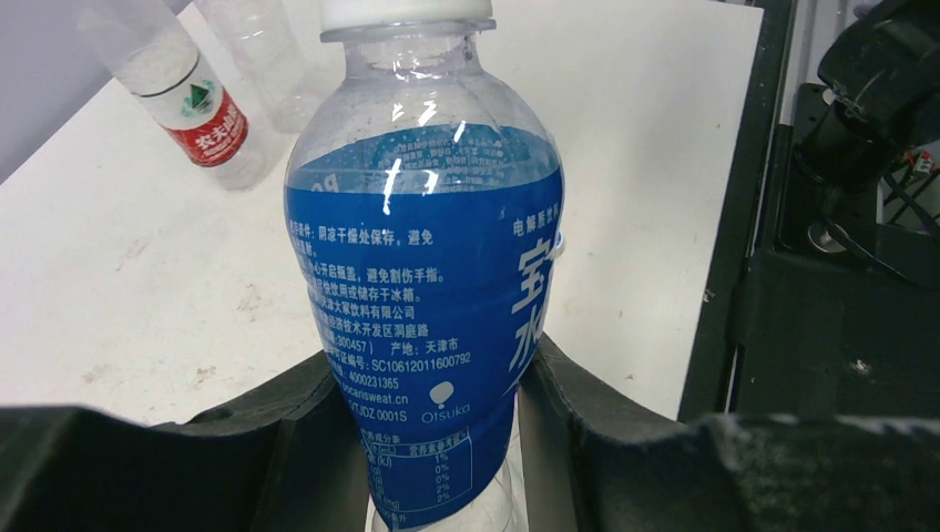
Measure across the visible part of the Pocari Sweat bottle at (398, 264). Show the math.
True size ~ 4.5 cm
Edge pixels: (300, 264), (551, 264)
Size in the image = 551 - 300 = 251 px
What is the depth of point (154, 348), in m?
0.400
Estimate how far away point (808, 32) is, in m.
0.512
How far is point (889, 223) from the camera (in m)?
0.392
